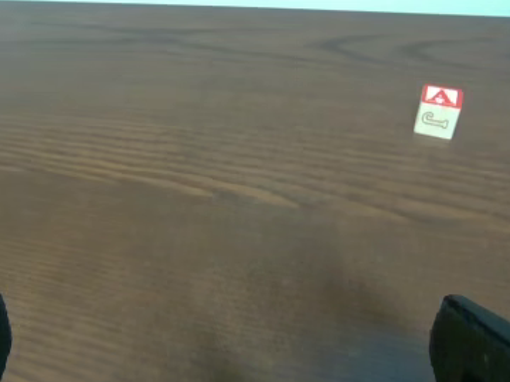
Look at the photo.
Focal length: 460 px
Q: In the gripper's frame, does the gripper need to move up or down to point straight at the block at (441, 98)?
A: Down.
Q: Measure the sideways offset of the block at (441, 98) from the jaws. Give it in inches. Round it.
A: Right 7 inches.
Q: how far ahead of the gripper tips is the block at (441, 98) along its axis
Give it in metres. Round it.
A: 0.28 metres.
